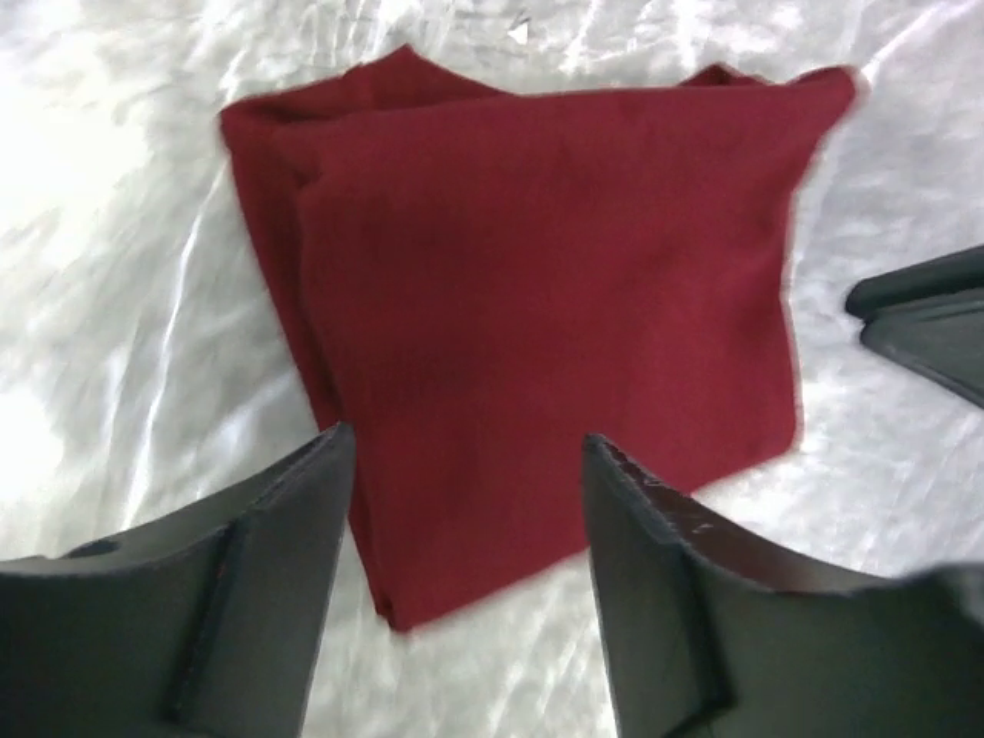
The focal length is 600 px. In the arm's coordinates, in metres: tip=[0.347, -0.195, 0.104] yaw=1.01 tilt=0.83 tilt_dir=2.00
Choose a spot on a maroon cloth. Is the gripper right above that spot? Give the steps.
Maroon cloth: pixel (508, 277)
Spot straight below the gripper: (365, 383)
Error right in the image ≈ 0.057 m
Error up in the image ≈ 0.036 m
Image right, in the arm's axes = (cos(yaw), sin(yaw)) = (cos(1.01), sin(1.01)) = (0.532, 0.847)
Image up, in the arm's axes = (-sin(yaw), cos(yaw)) = (-0.847, 0.532)
Move = error right × image right + error up × image up = 0.057 × (0.532, 0.847) + 0.036 × (-0.847, 0.532) = (0.000, 0.067) m
Target = tip + move = (0.347, -0.195) + (0.000, 0.067) = (0.347, -0.128) m
Length of the move = √(0.000² + 0.067²) = 0.067 m
Lined up (within 0.02 m)? 0.067 ≥ 0.02, so no
